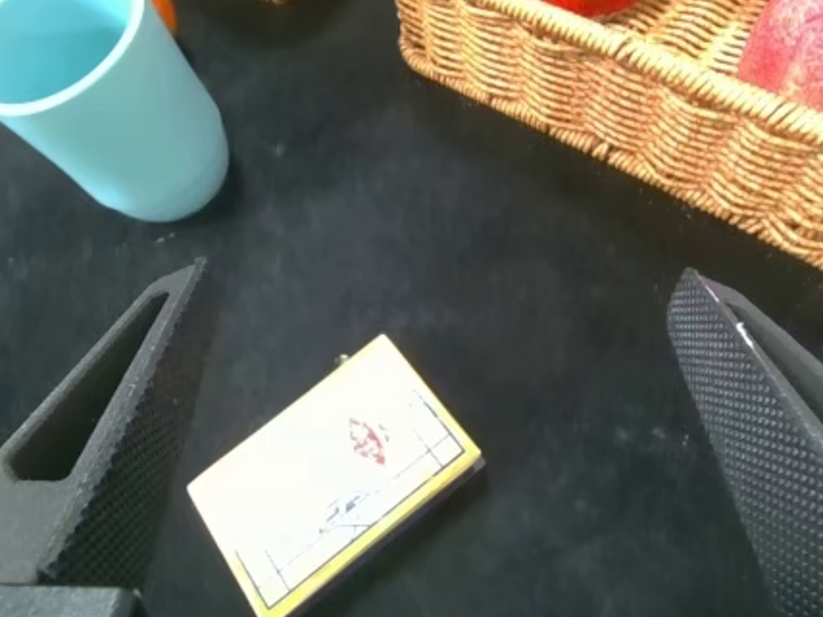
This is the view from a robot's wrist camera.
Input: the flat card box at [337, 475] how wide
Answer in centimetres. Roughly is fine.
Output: Approx. 6 cm.
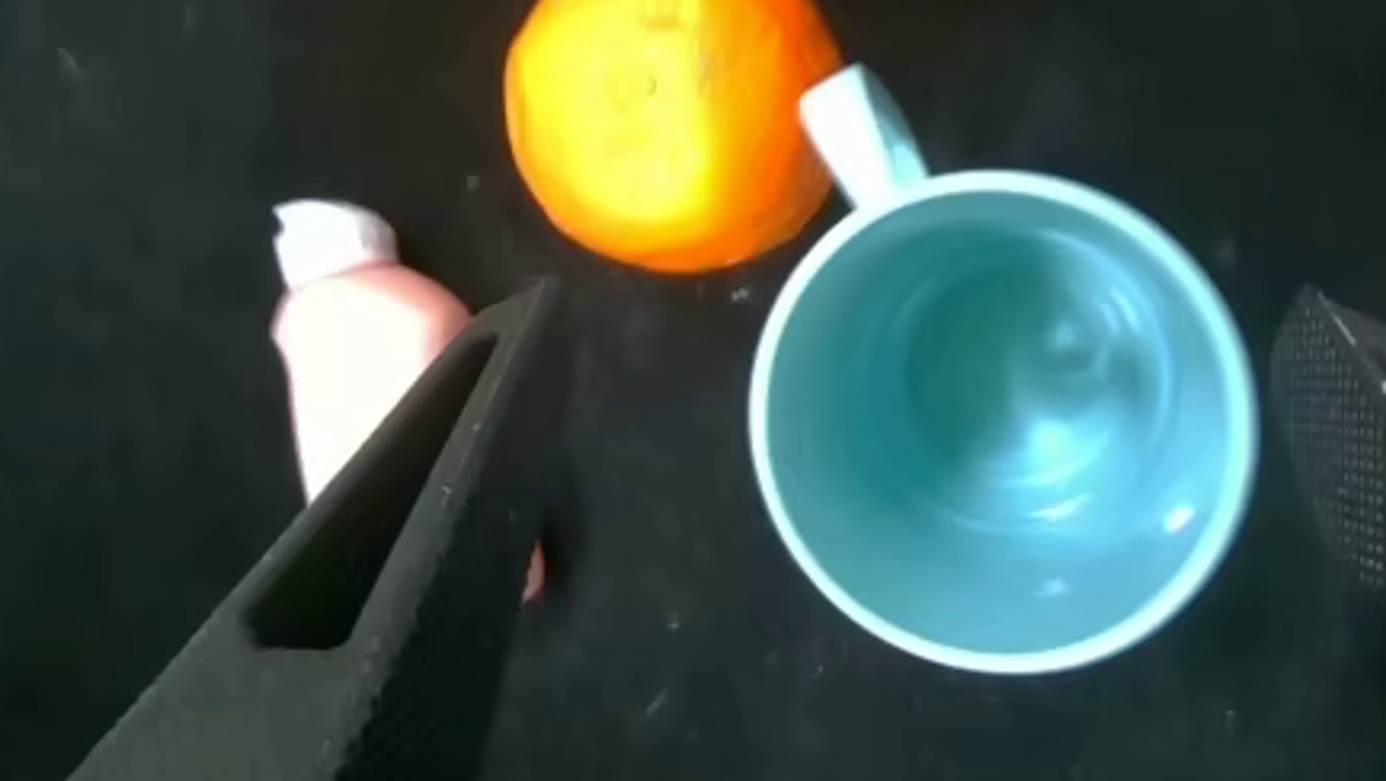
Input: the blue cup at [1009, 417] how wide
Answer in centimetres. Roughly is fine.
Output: Approx. 8 cm.
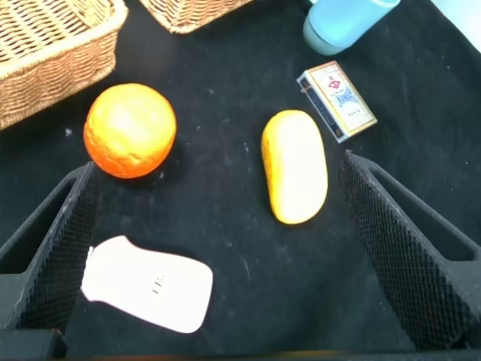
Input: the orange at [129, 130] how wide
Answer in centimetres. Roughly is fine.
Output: Approx. 7 cm.
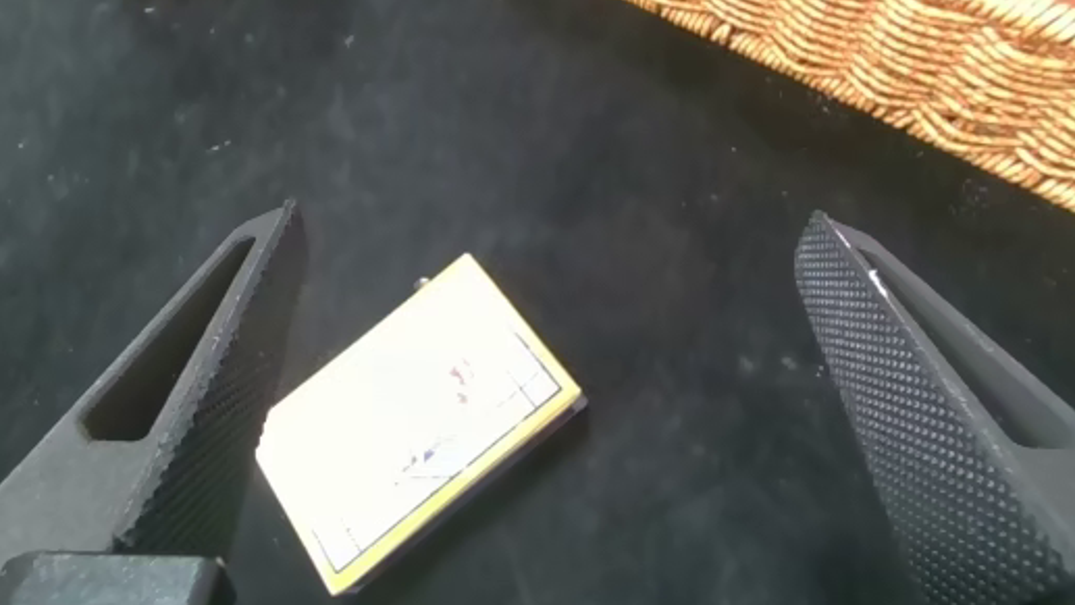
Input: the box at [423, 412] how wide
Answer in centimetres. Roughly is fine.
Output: Approx. 6 cm.
